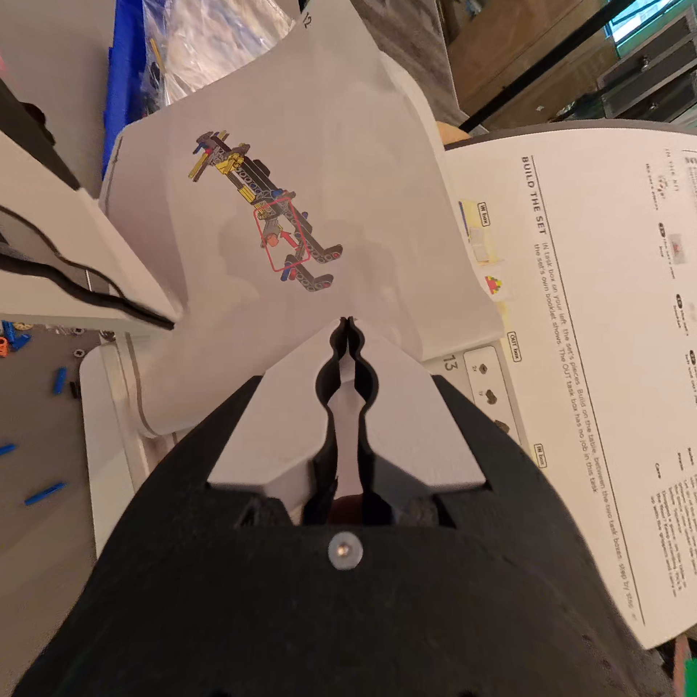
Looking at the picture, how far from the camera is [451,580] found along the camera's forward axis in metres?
0.046

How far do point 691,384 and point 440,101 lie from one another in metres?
3.030

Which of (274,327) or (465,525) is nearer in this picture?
(465,525)

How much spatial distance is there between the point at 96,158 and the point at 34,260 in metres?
0.132

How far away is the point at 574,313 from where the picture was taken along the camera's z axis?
0.524 ft

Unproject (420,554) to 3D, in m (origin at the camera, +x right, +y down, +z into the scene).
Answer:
(0.012, 0.035, 0.049)

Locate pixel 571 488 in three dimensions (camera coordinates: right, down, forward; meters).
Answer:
(0.116, 0.073, 0.152)

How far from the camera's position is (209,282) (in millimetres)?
156

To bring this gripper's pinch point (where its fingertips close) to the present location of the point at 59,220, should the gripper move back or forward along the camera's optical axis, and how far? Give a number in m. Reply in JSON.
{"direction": "back", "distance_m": 0.047}

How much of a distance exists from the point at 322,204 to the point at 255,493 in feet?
0.454

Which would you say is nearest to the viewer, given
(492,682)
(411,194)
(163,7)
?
(492,682)

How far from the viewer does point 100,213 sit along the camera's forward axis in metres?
0.113

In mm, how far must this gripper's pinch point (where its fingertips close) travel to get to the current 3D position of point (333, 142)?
95

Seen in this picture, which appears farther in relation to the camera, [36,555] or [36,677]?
[36,555]

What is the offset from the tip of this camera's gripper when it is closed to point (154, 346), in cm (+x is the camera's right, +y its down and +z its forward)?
(-10.4, 1.4, 0.3)

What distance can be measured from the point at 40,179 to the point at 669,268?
1.042ft

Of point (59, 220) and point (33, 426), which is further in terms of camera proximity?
point (33, 426)

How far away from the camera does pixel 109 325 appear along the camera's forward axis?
0.130m

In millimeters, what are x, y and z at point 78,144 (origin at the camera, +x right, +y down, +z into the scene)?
(-285, -215, 308)

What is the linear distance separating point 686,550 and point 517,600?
21.7 centimetres

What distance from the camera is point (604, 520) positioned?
0.507 feet

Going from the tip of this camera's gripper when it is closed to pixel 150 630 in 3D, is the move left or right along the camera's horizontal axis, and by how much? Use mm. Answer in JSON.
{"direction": "left", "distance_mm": 28}

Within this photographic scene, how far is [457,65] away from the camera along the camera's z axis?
2533 millimetres

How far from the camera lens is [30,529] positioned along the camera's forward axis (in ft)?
0.802

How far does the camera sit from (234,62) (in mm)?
270

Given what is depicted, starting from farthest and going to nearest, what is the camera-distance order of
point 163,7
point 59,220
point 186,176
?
point 163,7
point 186,176
point 59,220

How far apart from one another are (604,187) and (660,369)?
0.368ft
